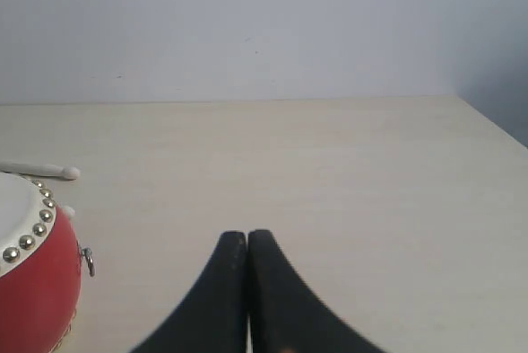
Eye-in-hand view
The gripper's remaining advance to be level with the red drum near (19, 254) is 12.5 cm.
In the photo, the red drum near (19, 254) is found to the left of the gripper.
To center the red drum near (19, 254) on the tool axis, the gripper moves 13.1 cm to the left and 8.1 cm down.
